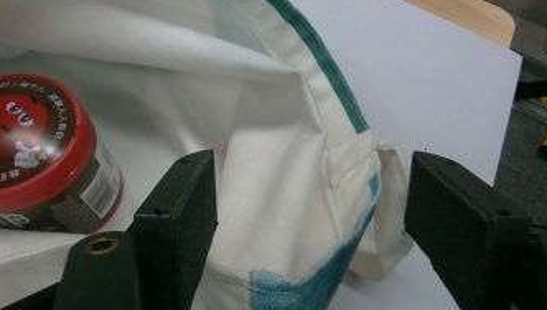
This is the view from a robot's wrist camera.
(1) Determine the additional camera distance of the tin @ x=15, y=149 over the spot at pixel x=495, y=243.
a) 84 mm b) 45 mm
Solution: a)
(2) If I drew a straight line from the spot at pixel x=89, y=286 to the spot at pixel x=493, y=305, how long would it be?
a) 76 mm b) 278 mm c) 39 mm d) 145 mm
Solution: a)
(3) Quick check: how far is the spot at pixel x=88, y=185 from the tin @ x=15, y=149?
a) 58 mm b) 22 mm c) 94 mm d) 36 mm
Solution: d)
